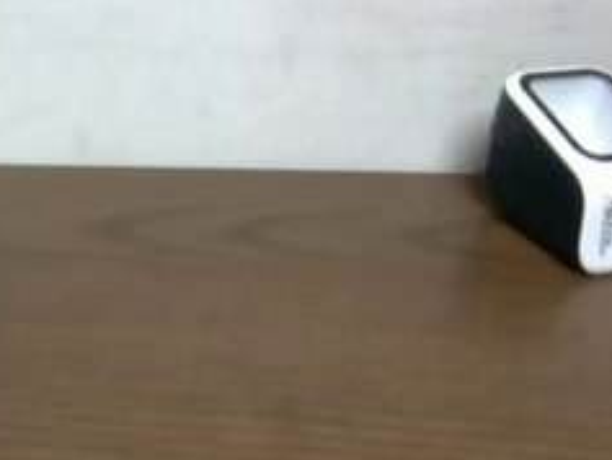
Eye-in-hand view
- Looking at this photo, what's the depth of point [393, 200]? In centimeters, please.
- Roughly 60.1 centimeters from the viewpoint.
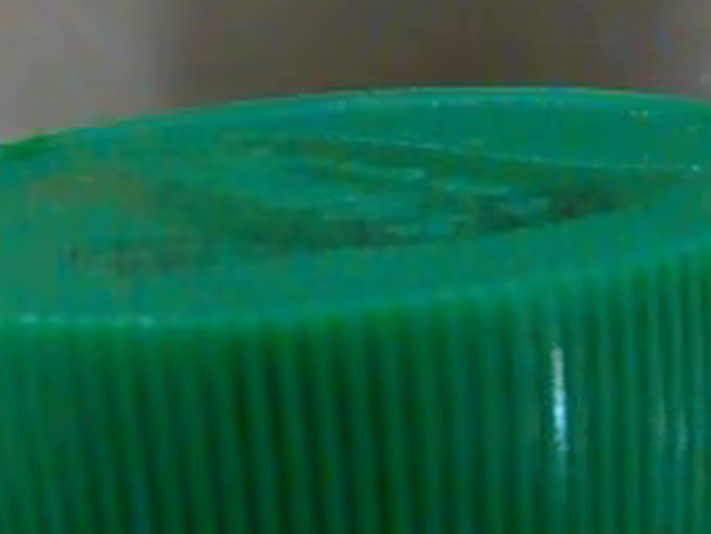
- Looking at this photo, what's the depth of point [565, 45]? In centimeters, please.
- Roughly 13.1 centimeters from the viewpoint.
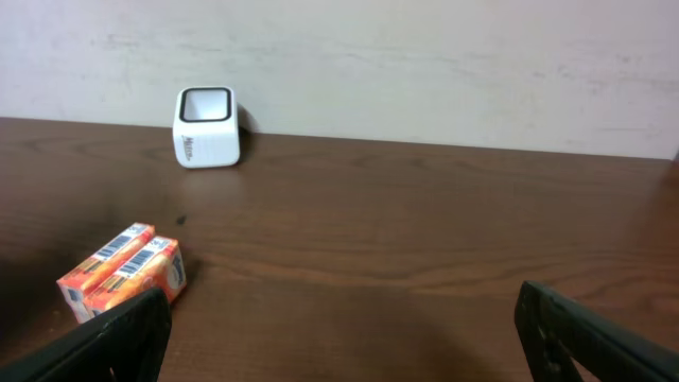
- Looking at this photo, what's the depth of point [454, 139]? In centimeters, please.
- Roughly 60.9 centimeters from the viewpoint.
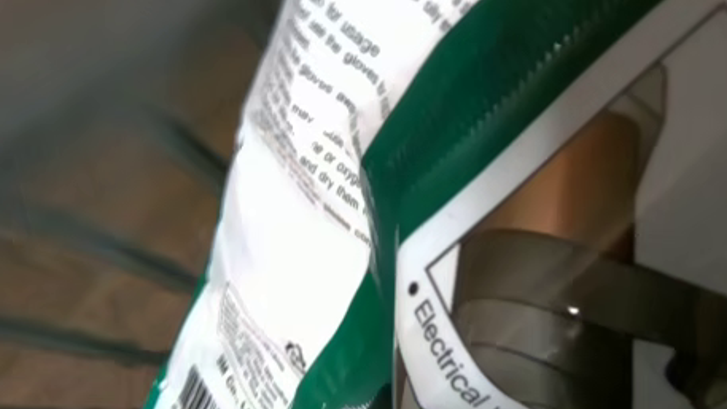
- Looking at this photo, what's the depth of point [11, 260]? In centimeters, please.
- Roughly 14.5 centimeters from the viewpoint.
